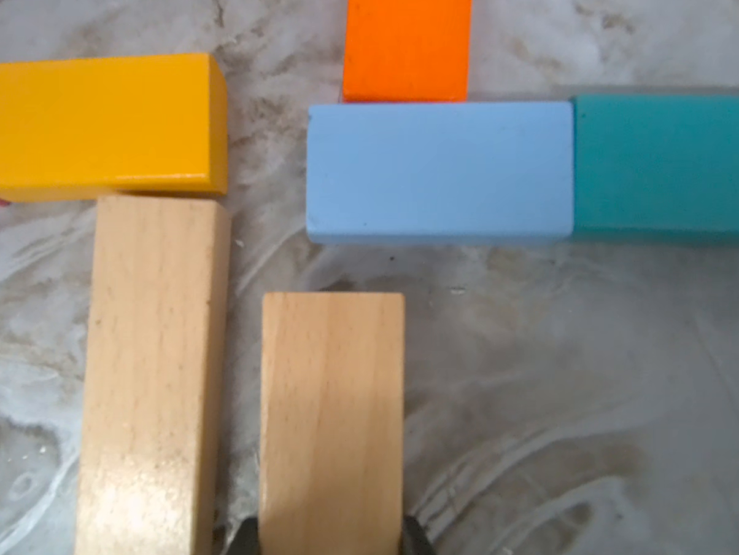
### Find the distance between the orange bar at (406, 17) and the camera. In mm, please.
Approximately 101 millimeters

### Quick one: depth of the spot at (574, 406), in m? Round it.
Approximately 0.11 meters

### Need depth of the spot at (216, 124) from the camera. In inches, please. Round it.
Approximately 4 inches

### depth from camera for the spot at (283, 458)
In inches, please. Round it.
Approximately 3 inches

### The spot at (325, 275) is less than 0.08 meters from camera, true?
No

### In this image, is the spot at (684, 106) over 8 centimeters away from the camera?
Yes

